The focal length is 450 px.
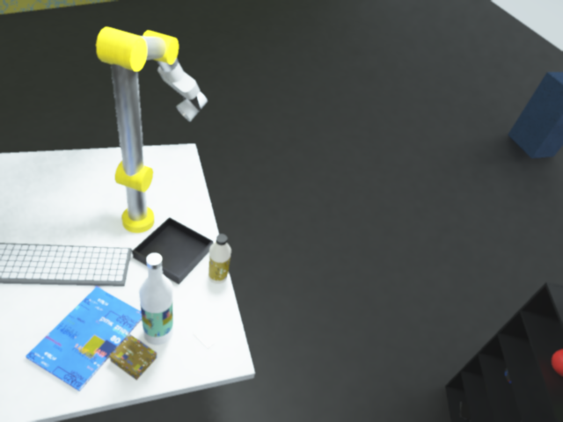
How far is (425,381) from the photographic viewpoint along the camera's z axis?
6.164ft

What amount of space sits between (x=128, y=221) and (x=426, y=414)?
1.356 meters

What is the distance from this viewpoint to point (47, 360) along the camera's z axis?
1.054m

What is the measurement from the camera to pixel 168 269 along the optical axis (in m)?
1.297

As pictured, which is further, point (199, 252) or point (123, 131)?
point (199, 252)

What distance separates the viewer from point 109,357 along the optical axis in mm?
1074

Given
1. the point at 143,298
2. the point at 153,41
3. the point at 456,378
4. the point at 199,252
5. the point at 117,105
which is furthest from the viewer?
the point at 456,378

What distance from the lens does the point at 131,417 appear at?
1.601 metres

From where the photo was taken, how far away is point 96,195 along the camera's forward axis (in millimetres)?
1456

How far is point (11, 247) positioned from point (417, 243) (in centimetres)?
190.4

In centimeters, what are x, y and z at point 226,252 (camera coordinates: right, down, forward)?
(-14.8, 11.2, 121.4)

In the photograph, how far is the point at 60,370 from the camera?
104.3 centimetres

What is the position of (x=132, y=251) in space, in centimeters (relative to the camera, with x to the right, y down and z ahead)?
(-42.6, 11.7, 128.8)

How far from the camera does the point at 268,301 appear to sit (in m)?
2.030

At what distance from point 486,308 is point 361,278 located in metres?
0.627

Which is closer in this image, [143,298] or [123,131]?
[143,298]

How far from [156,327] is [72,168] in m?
0.740

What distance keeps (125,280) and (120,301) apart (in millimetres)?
67

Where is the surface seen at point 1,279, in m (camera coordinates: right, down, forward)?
(-0.732, 0.178, 1.179)

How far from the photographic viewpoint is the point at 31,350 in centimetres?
106.4

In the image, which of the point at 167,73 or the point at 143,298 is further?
the point at 167,73

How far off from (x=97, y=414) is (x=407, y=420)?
1.156m

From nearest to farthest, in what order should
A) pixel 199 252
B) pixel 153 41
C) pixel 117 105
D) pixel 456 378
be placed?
pixel 117 105 → pixel 153 41 → pixel 199 252 → pixel 456 378
